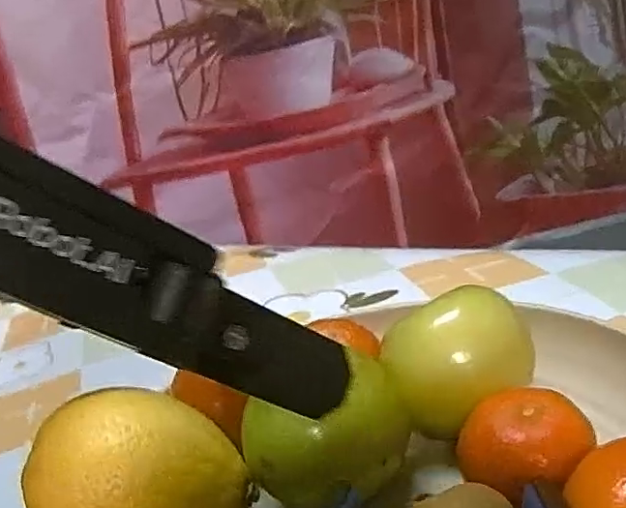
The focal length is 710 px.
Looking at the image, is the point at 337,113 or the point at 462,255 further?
the point at 337,113

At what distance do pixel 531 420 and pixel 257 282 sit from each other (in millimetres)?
234

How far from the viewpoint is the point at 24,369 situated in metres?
0.363

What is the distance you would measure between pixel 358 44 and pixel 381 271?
0.589m

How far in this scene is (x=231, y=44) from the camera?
0.859m

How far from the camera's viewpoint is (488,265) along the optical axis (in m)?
0.345

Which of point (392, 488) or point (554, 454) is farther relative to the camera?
point (392, 488)

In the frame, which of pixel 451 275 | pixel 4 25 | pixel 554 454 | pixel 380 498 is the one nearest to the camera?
pixel 554 454

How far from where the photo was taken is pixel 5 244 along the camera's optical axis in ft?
0.315

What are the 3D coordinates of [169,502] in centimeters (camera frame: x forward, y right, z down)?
(17.3, -3.8, 6.1)

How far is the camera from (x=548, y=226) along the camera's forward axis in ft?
3.375

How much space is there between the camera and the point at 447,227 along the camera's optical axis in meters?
0.999

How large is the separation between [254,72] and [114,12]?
19.1cm

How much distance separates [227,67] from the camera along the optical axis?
0.868m

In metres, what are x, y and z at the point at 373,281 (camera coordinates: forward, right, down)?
(0.357, 0.030, 0.013)

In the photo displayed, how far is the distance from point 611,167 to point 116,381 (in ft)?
2.929

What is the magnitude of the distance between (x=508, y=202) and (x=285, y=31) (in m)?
0.397

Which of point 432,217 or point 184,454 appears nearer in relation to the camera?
point 184,454

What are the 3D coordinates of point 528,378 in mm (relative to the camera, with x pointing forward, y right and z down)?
(206, 64, 37)

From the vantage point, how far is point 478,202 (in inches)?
39.15

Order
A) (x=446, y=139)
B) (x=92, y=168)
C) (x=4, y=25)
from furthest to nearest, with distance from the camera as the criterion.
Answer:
1. (x=446, y=139)
2. (x=92, y=168)
3. (x=4, y=25)

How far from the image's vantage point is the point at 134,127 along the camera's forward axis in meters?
0.869

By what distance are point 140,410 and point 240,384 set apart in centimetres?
5.0
